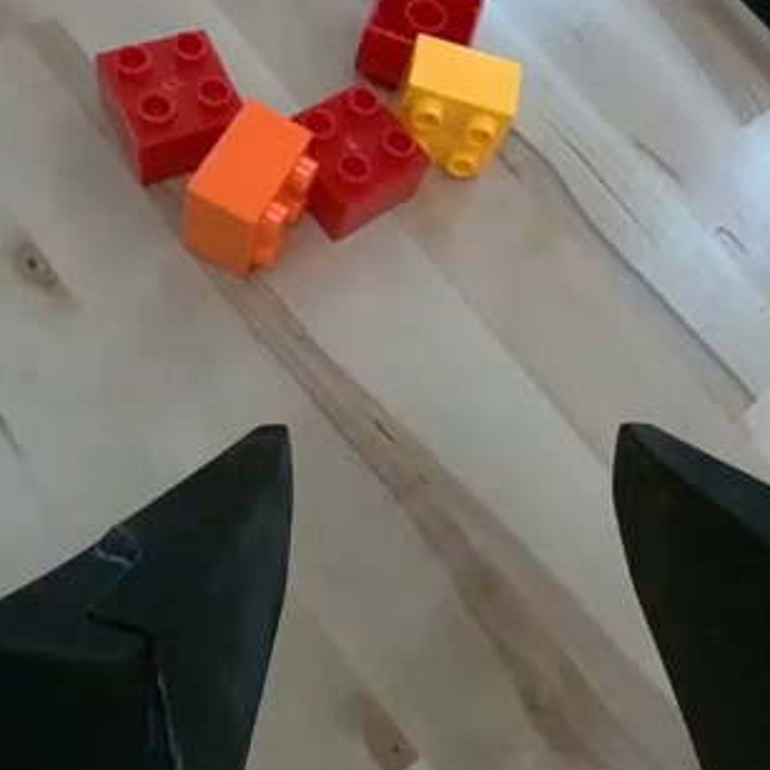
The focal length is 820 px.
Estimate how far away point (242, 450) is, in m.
0.096
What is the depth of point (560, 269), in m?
0.252
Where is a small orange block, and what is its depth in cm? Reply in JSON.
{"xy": [257, 171], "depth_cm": 20.3}
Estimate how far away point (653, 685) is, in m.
0.210
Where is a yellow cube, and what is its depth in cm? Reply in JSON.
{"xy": [462, 84], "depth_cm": 22.9}
